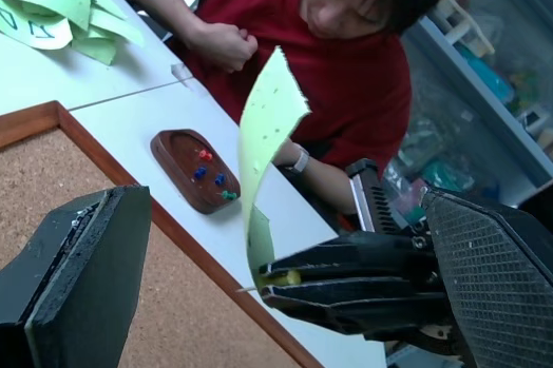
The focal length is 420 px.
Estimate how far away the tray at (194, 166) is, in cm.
41.1
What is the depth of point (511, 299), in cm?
7.0
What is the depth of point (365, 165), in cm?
22.7
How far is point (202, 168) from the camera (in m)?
0.399
